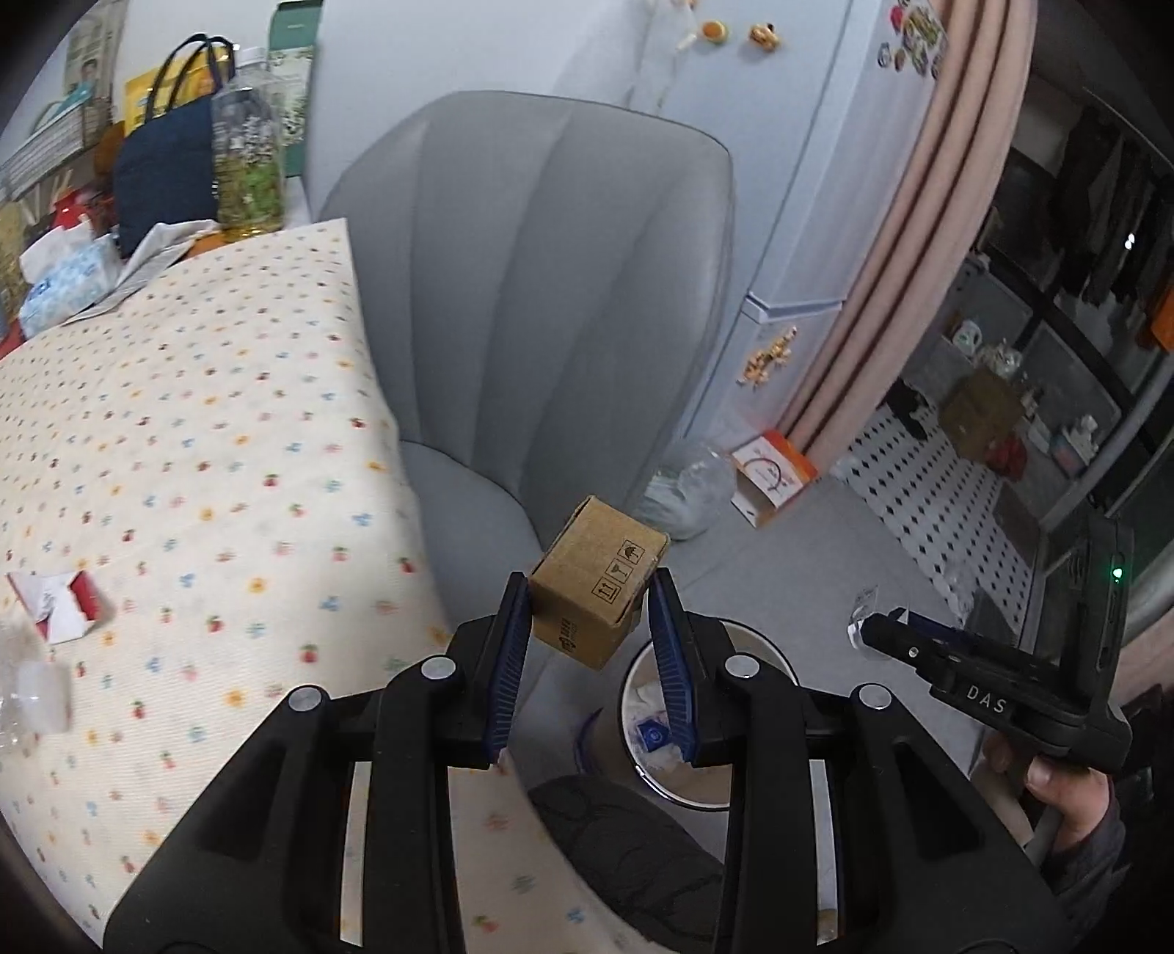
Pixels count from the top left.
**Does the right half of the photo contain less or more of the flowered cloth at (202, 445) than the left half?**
less

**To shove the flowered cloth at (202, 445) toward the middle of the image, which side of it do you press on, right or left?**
left

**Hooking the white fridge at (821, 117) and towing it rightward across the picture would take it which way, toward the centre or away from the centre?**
away from the centre

